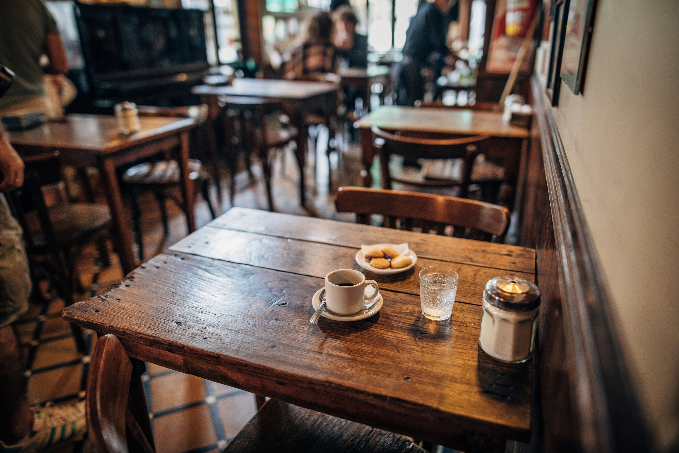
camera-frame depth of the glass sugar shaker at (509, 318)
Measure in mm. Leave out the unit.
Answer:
806
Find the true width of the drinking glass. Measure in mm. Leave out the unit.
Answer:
64
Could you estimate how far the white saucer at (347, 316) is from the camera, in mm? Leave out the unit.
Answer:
939
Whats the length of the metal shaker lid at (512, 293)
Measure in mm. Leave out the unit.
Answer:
83
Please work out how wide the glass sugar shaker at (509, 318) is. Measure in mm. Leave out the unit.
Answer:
84
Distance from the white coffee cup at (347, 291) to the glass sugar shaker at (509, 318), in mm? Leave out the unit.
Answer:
267
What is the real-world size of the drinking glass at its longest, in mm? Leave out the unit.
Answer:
95
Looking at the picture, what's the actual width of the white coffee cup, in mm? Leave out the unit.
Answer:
92
